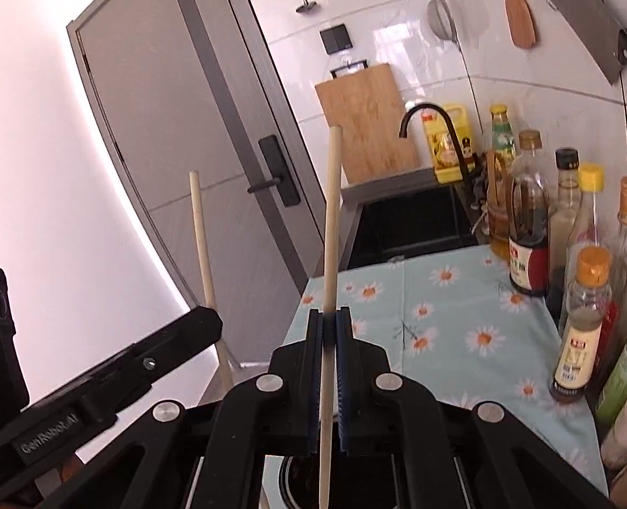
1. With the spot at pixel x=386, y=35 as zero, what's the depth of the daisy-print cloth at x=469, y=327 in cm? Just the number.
-38.0
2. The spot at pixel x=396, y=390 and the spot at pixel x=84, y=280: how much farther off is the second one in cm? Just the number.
110.8
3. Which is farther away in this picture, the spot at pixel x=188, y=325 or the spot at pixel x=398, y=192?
spot at pixel x=398, y=192
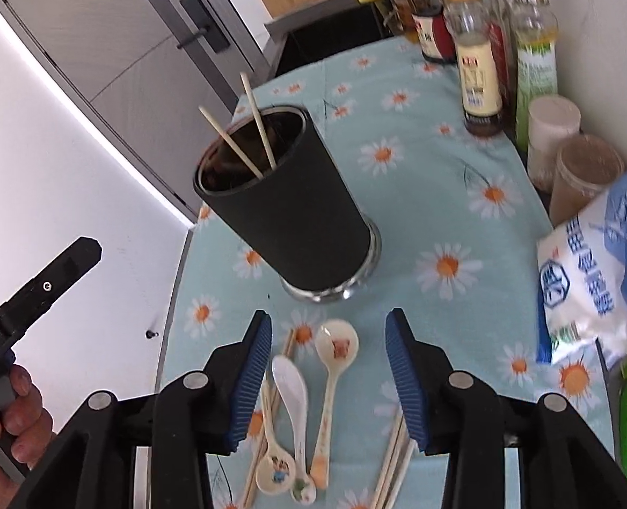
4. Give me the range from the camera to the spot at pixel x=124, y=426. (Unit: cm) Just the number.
6.6
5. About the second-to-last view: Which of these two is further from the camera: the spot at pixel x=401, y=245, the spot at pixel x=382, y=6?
spot at pixel x=401, y=245
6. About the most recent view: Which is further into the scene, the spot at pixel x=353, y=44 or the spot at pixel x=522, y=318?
spot at pixel x=353, y=44
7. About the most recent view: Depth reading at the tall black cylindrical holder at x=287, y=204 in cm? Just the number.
23.1
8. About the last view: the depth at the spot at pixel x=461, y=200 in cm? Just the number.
32.1
